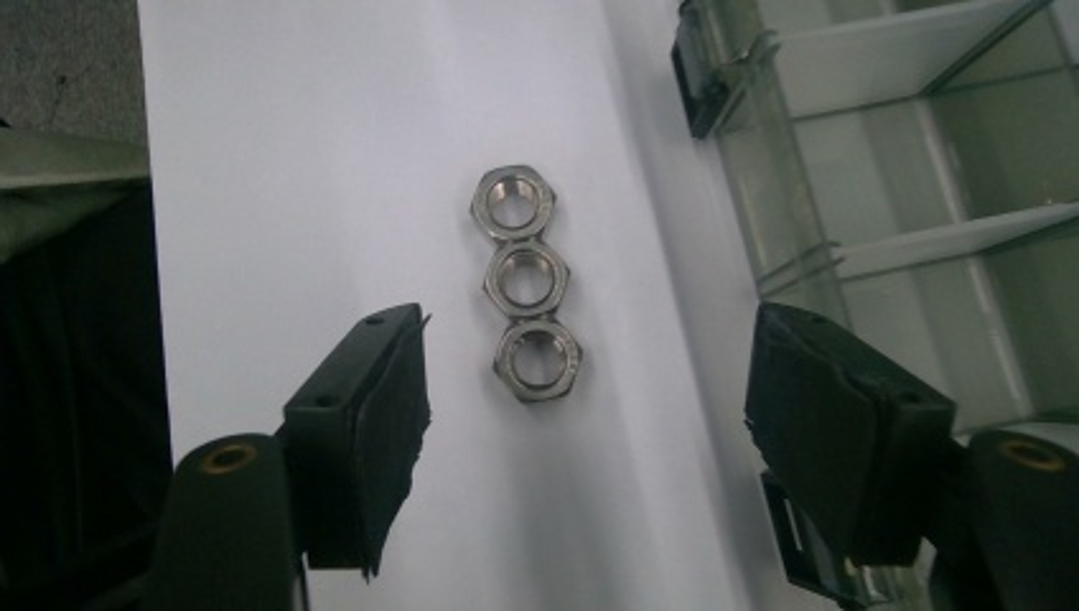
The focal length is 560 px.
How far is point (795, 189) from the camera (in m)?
0.12
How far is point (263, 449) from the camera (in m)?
0.07
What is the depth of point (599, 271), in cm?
15.7
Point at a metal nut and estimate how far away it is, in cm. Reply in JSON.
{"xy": [517, 255], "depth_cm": 14.7}
